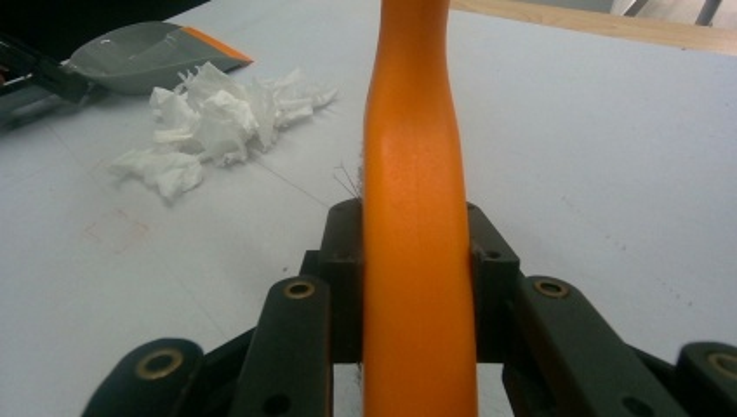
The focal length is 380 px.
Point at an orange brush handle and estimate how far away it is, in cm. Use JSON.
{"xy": [418, 299], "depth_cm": 7.3}
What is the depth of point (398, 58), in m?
0.090
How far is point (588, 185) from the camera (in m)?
0.227
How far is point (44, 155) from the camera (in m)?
0.329
